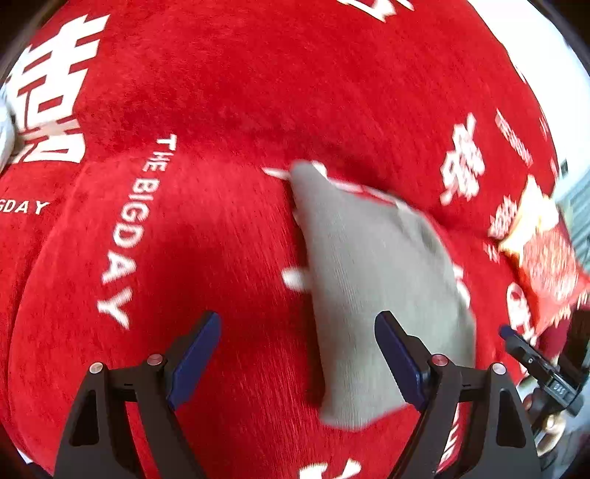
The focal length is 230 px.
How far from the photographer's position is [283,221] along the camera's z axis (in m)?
0.273

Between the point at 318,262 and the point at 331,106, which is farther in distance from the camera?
the point at 331,106

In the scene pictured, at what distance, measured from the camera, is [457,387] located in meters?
0.053

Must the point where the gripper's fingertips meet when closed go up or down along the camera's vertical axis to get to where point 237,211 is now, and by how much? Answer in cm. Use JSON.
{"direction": "up", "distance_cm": 8.2}

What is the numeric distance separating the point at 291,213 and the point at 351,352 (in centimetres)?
18.4

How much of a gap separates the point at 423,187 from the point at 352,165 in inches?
6.33

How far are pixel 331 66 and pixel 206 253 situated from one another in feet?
0.914

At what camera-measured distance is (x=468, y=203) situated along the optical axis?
0.443 meters

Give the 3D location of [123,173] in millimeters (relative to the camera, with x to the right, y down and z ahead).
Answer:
(-244, -110, 236)

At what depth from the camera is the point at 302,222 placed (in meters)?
0.256

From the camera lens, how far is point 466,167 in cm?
37.1

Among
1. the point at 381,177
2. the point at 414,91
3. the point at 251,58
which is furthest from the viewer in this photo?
the point at 381,177

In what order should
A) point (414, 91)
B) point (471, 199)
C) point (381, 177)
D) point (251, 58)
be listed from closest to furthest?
1. point (251, 58)
2. point (414, 91)
3. point (381, 177)
4. point (471, 199)

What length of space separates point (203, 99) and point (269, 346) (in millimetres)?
299

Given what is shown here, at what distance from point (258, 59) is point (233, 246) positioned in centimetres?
23.5

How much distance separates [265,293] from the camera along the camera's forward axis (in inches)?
8.23

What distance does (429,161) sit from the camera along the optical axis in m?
0.339

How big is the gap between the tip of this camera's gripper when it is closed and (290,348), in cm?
7.6

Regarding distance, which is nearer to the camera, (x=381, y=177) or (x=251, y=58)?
(x=251, y=58)

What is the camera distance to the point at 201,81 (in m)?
0.209

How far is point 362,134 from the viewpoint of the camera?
0.291 metres

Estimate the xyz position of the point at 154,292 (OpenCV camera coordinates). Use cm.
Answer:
(-12.5, 3.6, 16.9)

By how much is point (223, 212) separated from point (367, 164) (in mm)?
235

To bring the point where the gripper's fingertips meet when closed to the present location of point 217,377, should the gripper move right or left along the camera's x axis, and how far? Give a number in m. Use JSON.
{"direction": "left", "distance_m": 0.062}

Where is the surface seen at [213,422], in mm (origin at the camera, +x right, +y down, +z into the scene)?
(-64, 131, 130)

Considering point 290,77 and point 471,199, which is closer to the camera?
point 290,77

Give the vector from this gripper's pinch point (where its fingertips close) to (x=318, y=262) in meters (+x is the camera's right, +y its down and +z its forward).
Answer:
(0.021, -0.024, 0.088)
